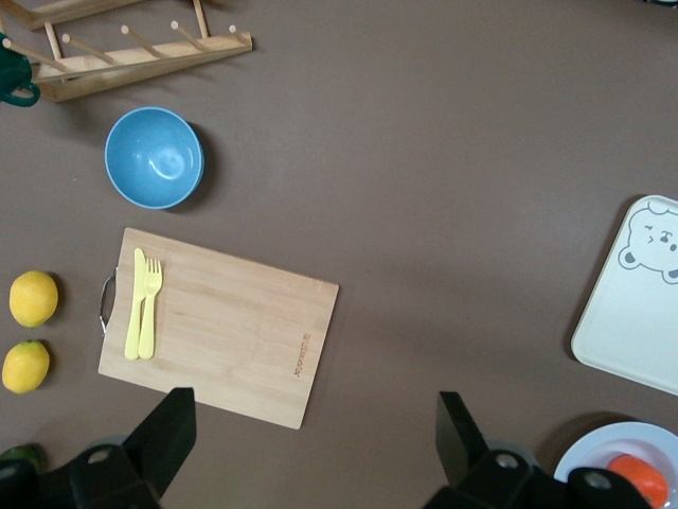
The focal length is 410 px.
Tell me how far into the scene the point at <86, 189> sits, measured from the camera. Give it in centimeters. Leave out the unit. 61.2
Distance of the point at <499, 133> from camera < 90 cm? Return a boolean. true
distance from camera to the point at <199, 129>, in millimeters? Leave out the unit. 596
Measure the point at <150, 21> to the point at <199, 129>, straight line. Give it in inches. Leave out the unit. 6.5
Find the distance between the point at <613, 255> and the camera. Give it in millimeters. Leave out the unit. 597
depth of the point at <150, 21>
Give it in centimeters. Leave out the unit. 58.1
